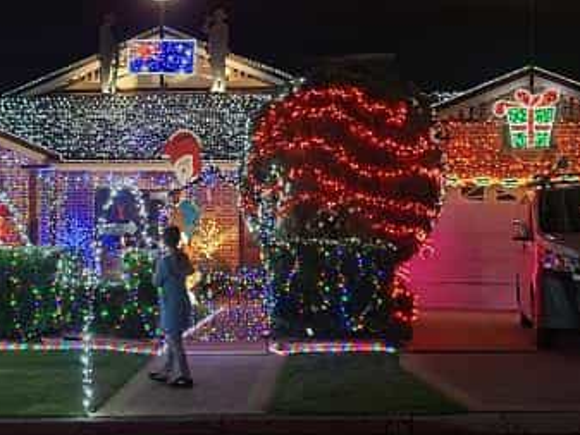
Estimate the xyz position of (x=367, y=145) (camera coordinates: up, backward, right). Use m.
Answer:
(0.98, -17.12, 1.04)

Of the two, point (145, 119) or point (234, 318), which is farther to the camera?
point (145, 119)

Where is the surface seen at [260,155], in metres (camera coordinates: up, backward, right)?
(0.88, -17.79, -0.42)

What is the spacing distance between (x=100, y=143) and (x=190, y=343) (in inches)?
350

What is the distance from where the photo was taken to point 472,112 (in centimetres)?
2146

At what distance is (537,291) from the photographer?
1543 cm

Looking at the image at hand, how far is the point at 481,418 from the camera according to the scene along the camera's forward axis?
11.1m

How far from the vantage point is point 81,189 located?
2432 centimetres

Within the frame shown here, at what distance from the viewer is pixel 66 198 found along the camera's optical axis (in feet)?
79.5

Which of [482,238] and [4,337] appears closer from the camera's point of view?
[4,337]

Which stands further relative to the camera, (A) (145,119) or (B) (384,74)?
(A) (145,119)

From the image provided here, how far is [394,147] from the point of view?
676 inches

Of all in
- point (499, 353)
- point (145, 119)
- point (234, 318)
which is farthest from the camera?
point (145, 119)

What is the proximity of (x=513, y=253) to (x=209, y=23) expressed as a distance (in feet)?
30.4

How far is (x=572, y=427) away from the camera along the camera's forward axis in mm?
10859

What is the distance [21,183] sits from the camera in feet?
77.6

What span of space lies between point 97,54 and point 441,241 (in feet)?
32.5

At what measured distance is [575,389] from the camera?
12555 mm

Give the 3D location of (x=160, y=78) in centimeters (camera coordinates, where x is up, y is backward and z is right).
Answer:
(309, -2748, -285)

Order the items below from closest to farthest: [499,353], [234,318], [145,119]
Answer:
[499,353] → [234,318] → [145,119]

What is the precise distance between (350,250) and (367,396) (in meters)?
4.43

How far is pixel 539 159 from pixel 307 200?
579cm

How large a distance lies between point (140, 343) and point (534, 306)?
504 cm
